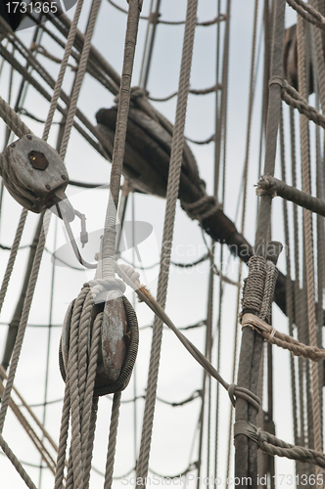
(1) Is the wooden pulley block located at (109, 342)'s width bigger than 0.4 m?
Solution: No.
(2) I want to know how far the rope knot located at (255, 285) is from the camera. Roughly is fine.
Solution: 2.2 m.
(3) What distance is the wooden pulley block located at (109, 342) from the camera at? Roughly is fine.
Solution: 1.9 m.
